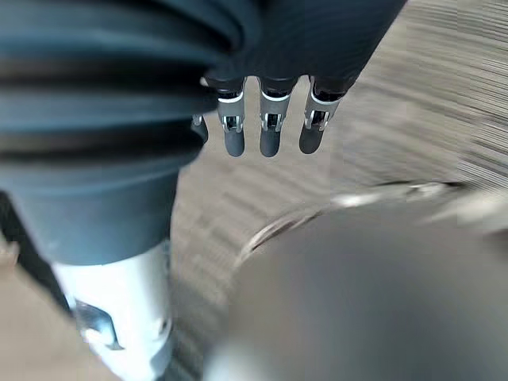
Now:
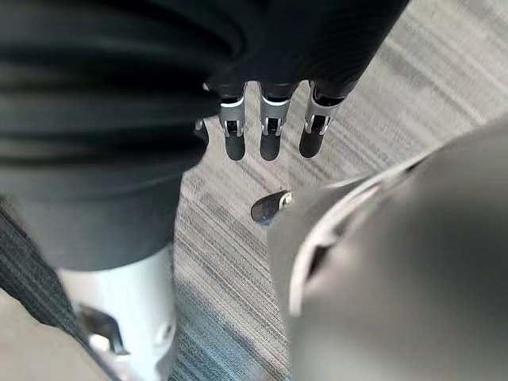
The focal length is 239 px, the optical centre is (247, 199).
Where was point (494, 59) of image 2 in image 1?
out of view
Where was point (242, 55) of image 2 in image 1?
on the gripper
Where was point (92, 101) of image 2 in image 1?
on the gripper
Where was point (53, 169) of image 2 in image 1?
on the gripper
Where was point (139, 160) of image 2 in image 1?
on the gripper
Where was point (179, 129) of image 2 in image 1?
on the gripper
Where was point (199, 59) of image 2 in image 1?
on the gripper
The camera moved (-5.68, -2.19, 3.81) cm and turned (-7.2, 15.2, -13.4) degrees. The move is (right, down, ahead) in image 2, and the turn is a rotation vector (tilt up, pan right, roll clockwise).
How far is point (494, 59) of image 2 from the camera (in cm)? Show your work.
Match in image 1: out of view, so can't triangulate
Depth by eye: about 55.6 cm
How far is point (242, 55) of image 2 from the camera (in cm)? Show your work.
Match in image 1: it moves with the camera, so can't triangulate
Depth by eye: about 6.9 cm
